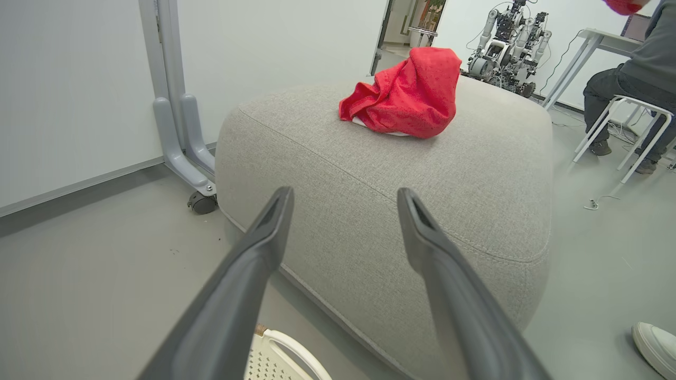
distance camera to pixel (567, 23): 2781 mm
distance camera to pixel (205, 177): 660 mm
farther item, pixel (593, 319) vs pixel (372, 44): Pixel (372, 44)
